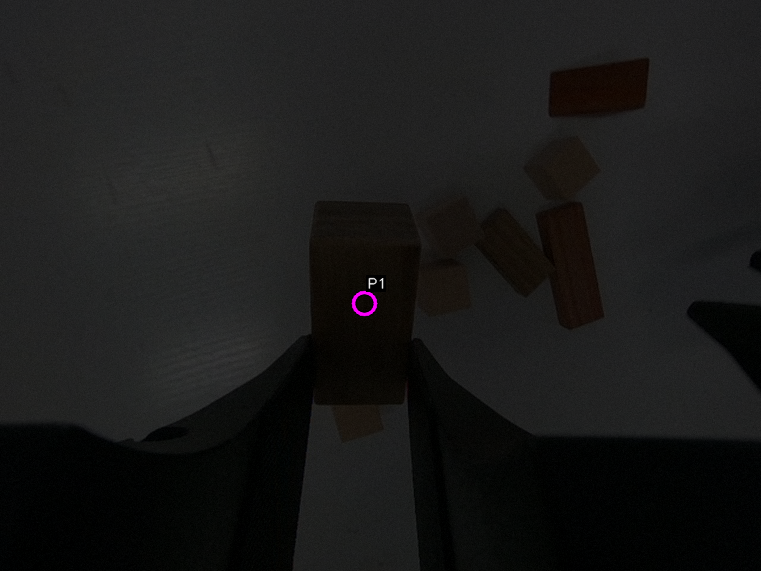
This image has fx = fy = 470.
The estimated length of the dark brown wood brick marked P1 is six centimetres.
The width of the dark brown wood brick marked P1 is three centimetres.
